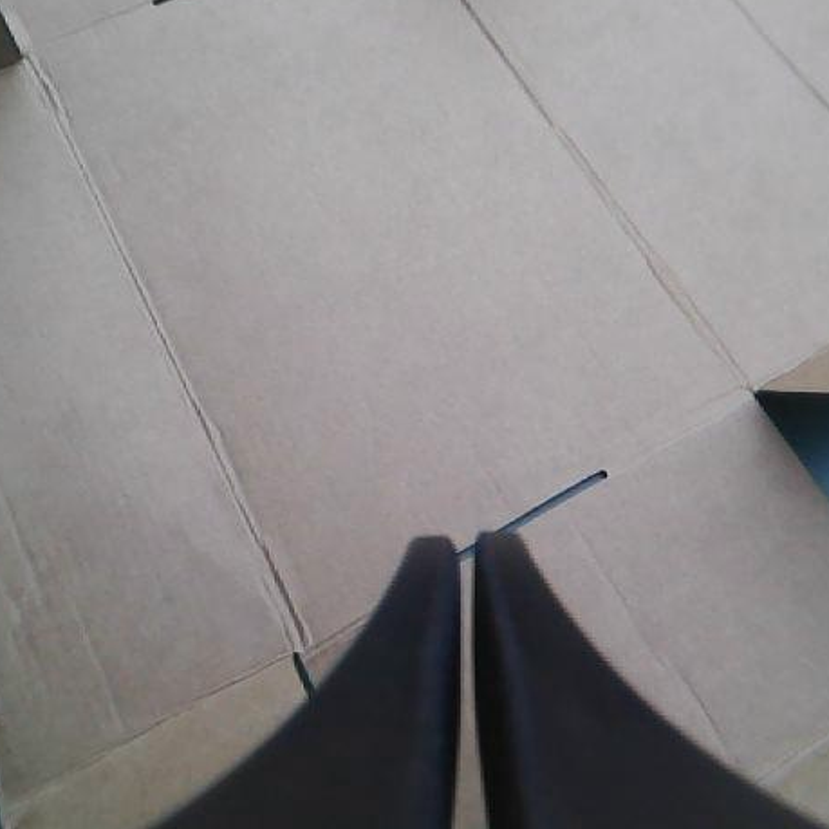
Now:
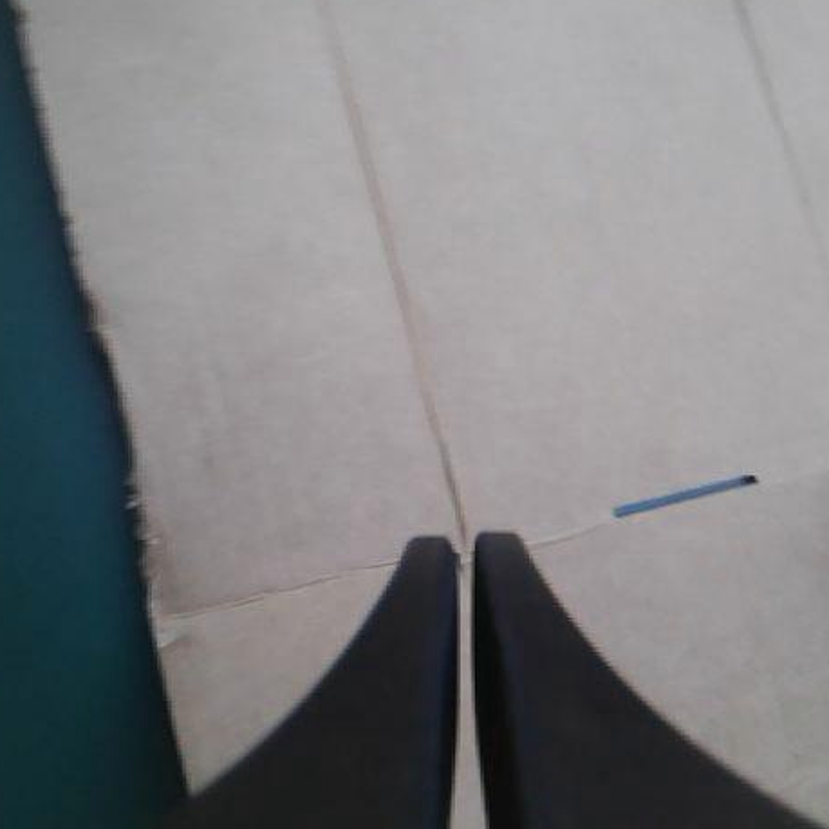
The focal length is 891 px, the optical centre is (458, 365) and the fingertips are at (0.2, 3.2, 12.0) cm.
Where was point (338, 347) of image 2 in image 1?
[143, 491]
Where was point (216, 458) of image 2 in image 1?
[37, 634]
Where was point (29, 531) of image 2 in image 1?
out of view
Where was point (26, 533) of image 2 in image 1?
out of view
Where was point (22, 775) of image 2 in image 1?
out of view
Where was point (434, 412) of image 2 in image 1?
[248, 521]
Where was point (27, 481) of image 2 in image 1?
out of view
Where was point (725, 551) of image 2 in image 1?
[591, 557]
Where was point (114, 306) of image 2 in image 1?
out of view
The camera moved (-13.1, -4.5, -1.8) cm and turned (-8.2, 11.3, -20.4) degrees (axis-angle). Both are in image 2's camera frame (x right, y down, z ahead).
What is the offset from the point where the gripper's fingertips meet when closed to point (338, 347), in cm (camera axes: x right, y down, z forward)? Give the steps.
Match in image 1: (143, 491)
Lens distortion: small
Without the rotation = (143, 491) rotated by (8.2, -11.3, 20.4) degrees = (-73, 209)
Disparity in x = -73 - 338 = -411 px
Pixels from centre = -73 - 458 = -531 px
Depth = (focal length · move right - pixels from centre · move ahead) / disparity = (891 · (-13.1) - (-531) · (-1.8)) / (-411) = (-11672.1 - 955.8) / (-411) = -12627.9 / (-411) = 30.7 cm
Right of the camera = (x - centre x) · depth / focal length = (338 - 458) · 30.7 / 891 = -4.1 cm
Down from the camera = (y - centre y) · depth / focal length = (347 - 365) · 30.7 / 891 = -0.6 cm
From the fingertips = (right, down, depth) - fingertips = (-4.1, -0.6, 30.7) - (0.2, 3.2, 12.0) = (-4.3, -3.8, 18.7) cm
Between the fingers? no
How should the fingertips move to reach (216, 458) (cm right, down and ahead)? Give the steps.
Match in image 1: (37, 634)
Lens distortion: small
Without the rotation = (37, 634) rotated by (8.2, -11.3, 20.4) degrees = (-243, 316)
Disparity in x = -243 - 216 = -459 px
Pixels from centre = -243 - 458 = -701 px
Depth = (focal length · move right - pixels from centre · move ahead) / disparity = (891 · (-13.1) - (-701) · (-1.8)) / (-459) = (-11672.1 - 1261.8) / (-459) = -12933.9 / (-459) = 28.2 cm
Right of the camera = (x - centre x) · depth / focal length = (216 - 458) · 28.2 / 891 = -7.7 cm
Down from the camera = (y - centre y) · depth / focal length = (458 - 365) · 28.2 / 891 = 2.9 cm
From the fingertips = (right, down, depth) - fingertips = (-7.7, 2.9, 28.2) - (0.2, 3.2, 12.0) = (-7.9, -0.3, 16.2) cm
Between the fingers? no
